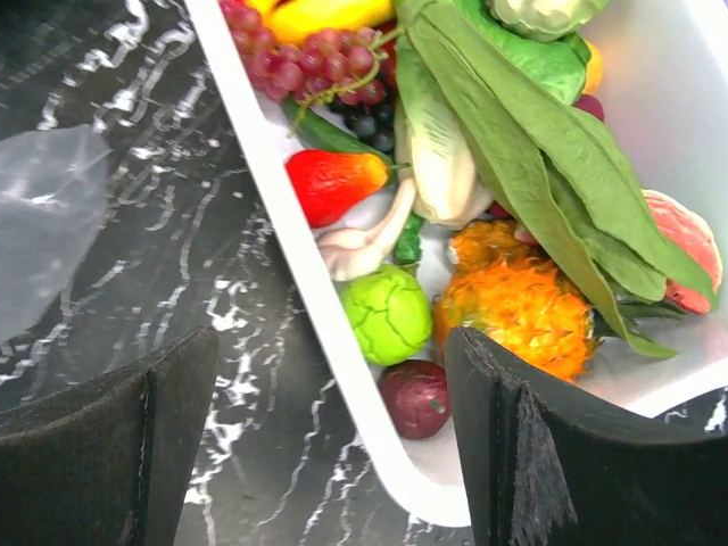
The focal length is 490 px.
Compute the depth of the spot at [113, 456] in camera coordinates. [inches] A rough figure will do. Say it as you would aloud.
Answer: three inches
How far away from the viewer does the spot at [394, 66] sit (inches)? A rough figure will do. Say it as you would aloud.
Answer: fifteen inches
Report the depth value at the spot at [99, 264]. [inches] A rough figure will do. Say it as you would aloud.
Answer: fifteen inches
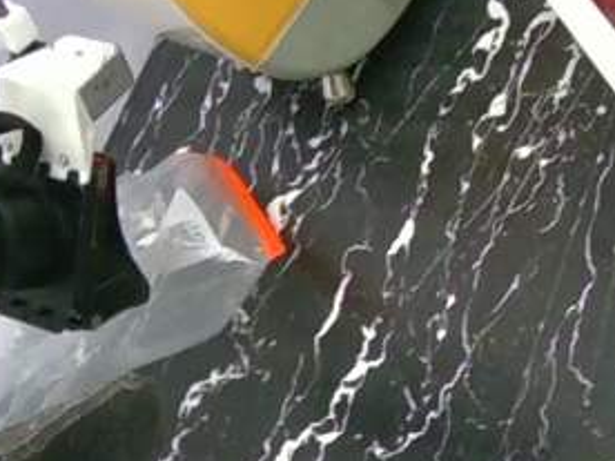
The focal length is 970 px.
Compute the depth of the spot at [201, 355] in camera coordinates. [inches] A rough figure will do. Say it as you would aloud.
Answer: twenty-eight inches
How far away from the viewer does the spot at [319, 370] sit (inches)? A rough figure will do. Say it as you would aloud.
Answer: twenty-five inches
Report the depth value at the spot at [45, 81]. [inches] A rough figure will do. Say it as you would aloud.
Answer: twenty-one inches
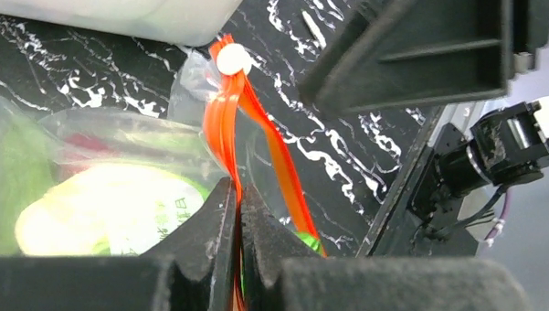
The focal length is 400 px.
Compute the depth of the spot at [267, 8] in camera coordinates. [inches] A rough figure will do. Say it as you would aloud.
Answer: twenty-two inches
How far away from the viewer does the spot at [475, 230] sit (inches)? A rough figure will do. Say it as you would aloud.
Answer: twenty-two inches
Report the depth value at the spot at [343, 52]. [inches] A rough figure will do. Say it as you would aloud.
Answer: eight inches
